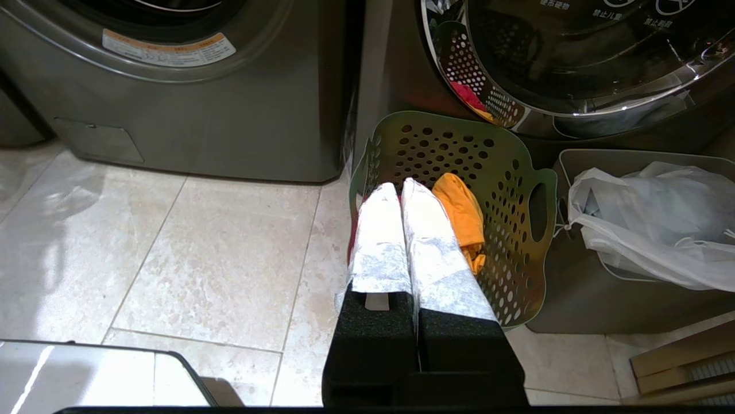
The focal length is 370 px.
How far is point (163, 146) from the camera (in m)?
0.82
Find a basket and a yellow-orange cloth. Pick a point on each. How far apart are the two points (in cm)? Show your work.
Basket: at (505, 173), depth ≈ 69.9 cm
Yellow-orange cloth: at (459, 212), depth ≈ 73.4 cm
Offset in the image plane ≈ 10.7 cm
Depth offset = 73.4 − 69.9 = 3.5 cm
Total distance = √(offset in the image plane² + depth offset²) = √(10.7² + 3.5²) = 11.3 cm
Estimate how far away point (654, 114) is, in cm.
61.4
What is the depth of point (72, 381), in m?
0.44
